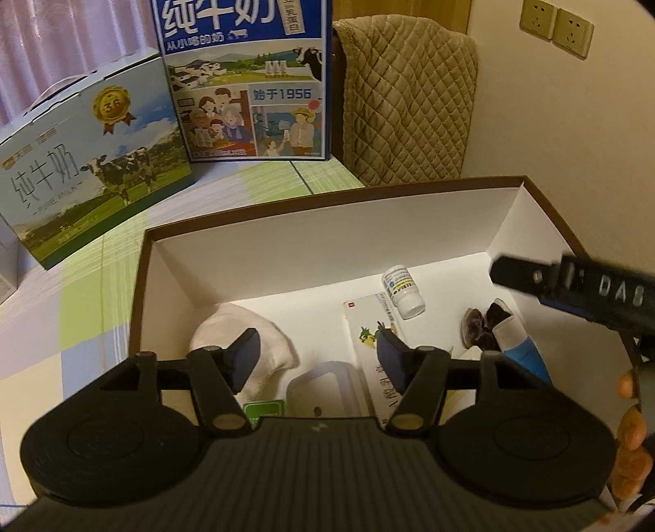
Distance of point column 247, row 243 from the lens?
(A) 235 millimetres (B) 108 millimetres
A
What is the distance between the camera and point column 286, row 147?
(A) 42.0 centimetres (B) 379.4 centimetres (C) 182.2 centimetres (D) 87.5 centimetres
A
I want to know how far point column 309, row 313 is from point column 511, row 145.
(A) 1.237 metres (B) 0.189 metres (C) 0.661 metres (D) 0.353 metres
C
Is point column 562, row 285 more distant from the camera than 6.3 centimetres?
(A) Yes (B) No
A
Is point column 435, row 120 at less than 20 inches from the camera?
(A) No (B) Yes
A
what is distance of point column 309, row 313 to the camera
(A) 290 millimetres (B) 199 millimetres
A
